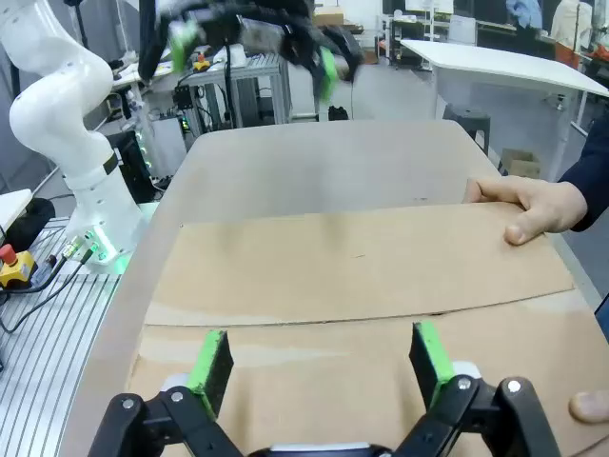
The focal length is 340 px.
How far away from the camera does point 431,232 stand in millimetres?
283

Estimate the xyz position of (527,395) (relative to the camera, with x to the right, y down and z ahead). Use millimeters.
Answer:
(66, 47, 79)

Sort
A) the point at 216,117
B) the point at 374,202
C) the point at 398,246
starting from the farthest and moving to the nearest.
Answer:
the point at 216,117
the point at 374,202
the point at 398,246

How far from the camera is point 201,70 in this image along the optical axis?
1737 mm

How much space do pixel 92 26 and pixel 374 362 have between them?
480.3 centimetres

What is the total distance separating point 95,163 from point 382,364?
0.559m

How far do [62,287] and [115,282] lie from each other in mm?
109

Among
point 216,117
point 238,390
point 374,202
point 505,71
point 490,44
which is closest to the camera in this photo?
point 238,390

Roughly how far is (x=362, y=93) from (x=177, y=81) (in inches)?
79.47

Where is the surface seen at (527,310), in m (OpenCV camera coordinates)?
(0.163, 0.054, 0.212)

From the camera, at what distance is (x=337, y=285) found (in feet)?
0.819

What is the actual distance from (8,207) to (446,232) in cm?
97.0

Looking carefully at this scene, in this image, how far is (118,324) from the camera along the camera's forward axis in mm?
355

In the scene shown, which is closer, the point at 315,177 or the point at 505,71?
the point at 315,177

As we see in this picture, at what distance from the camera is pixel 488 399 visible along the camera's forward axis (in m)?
0.090

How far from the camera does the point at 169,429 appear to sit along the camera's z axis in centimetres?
9.4

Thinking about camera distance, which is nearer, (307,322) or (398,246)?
(307,322)

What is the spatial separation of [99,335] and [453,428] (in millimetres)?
389

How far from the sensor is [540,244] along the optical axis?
25.8 cm

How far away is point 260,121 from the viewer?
2.260 meters

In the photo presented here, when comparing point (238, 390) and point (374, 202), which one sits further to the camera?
point (374, 202)

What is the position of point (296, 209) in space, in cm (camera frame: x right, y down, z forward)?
(-1.2, -3.8, 49.3)

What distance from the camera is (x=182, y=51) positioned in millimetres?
180
